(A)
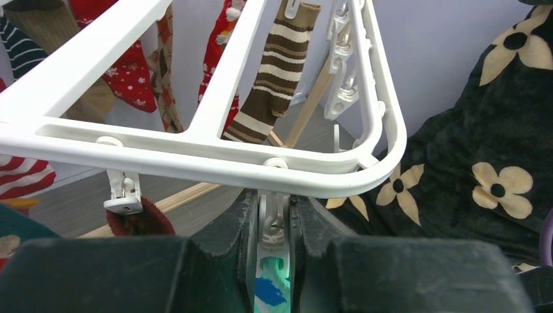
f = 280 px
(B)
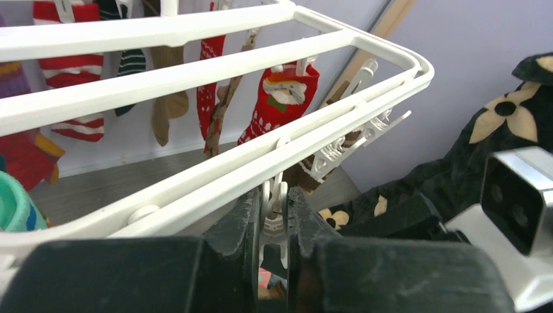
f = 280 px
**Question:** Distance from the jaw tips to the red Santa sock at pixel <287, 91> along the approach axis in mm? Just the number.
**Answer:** 223

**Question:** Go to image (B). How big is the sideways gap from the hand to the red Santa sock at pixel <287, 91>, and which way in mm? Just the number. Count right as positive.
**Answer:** 17

